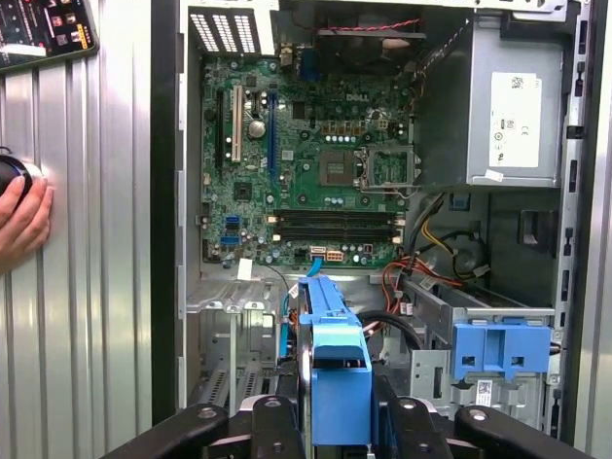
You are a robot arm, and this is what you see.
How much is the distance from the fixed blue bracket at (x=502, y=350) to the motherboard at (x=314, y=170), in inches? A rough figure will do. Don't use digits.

Eleven inches

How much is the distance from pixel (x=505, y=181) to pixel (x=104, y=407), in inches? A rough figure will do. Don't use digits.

Twenty-one inches

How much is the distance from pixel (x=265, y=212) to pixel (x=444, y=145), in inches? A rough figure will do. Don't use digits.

Eight inches

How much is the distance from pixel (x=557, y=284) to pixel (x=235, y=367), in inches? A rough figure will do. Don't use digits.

Eleven inches

